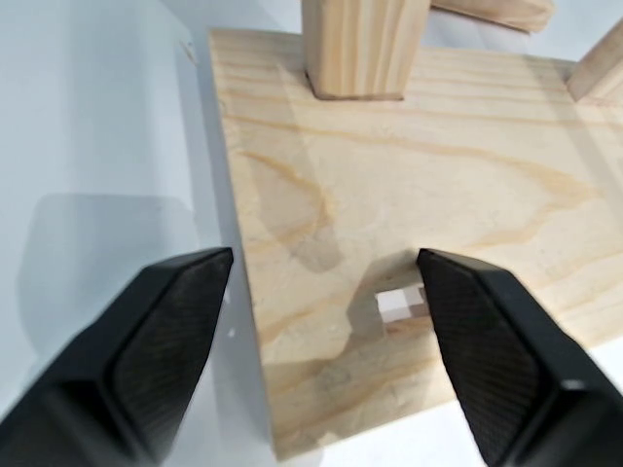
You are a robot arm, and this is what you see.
- which nearer pixel column 569, row 111 vs pixel column 435, row 167: Pixel column 435, row 167
- camera depth of the square wooden seat board at column 388, row 196: 11 cm
- depth excess of pixel column 468, row 205 over pixel column 357, row 402: 3 cm
